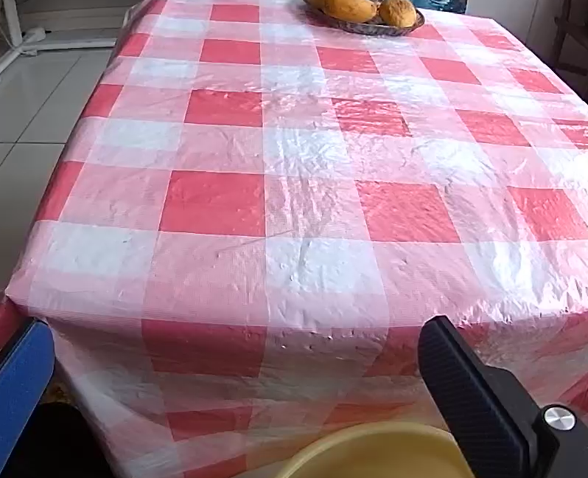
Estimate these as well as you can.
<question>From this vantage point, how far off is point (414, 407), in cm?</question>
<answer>About 30.5 centimetres</answer>
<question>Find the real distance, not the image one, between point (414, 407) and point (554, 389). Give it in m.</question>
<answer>About 0.132 metres</answer>
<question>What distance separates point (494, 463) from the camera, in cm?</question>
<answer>About 7.4 centimetres</answer>
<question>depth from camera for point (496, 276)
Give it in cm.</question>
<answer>About 23.0 centimetres</answer>
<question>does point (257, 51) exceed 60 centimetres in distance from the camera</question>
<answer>No</answer>
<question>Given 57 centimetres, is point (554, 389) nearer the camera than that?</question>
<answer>Yes</answer>
